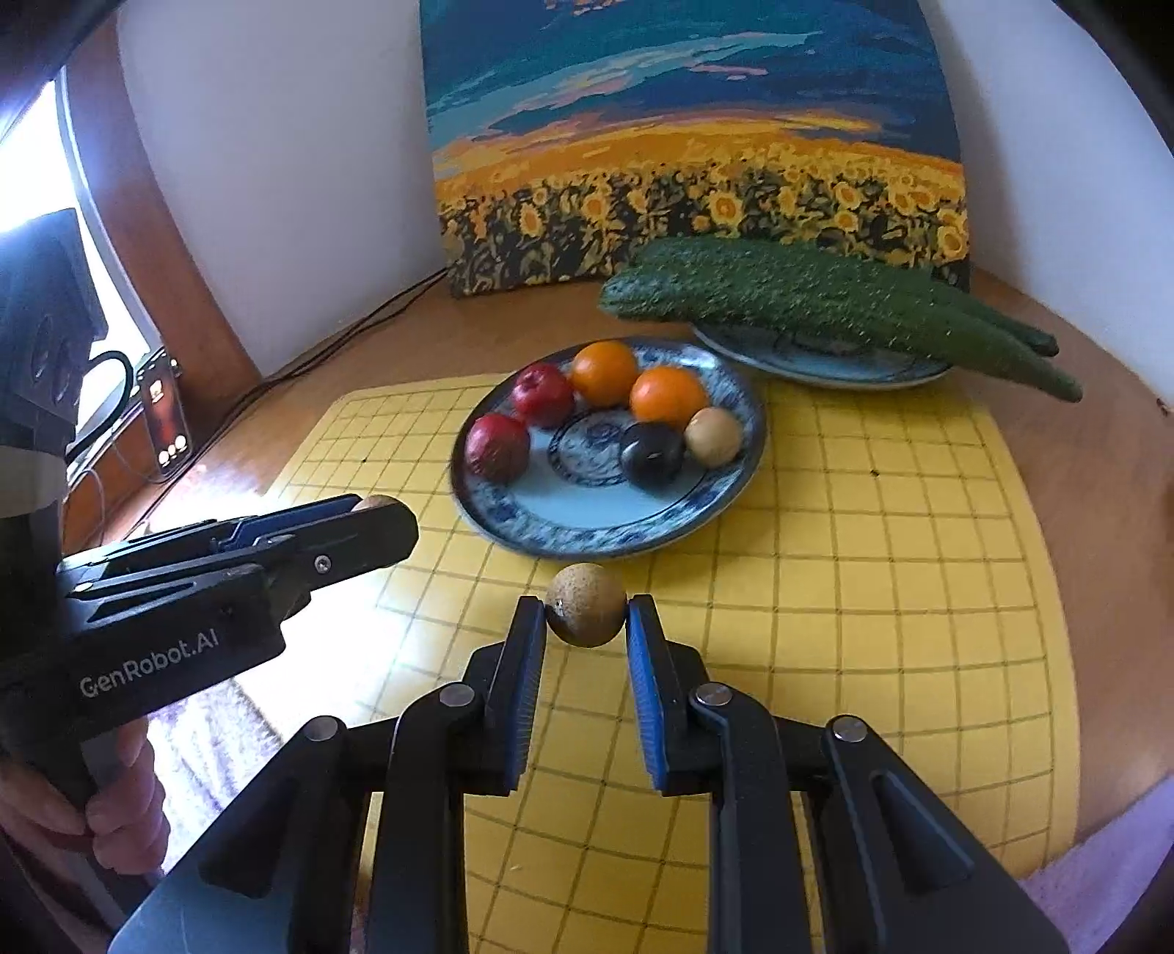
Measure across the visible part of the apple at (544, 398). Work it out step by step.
True size ≈ 3.3 cm
Endpoints: (521, 370), (562, 421)
Size in the image = √((562 − 521)² + (421 − 370)²) = 65 px
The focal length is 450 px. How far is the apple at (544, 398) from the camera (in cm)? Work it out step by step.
Distance = focal length × true size ÷ size in the image = 450 × 3.3 ÷ 65 = 22.8 cm
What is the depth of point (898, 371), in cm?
19.3
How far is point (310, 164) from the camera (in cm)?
33.5
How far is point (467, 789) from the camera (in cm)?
6.5
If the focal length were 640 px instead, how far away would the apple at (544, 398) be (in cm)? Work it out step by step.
Distance = focal length × true size ÷ size in the image = 640 × 3.3 ÷ 65 = 32.5 cm
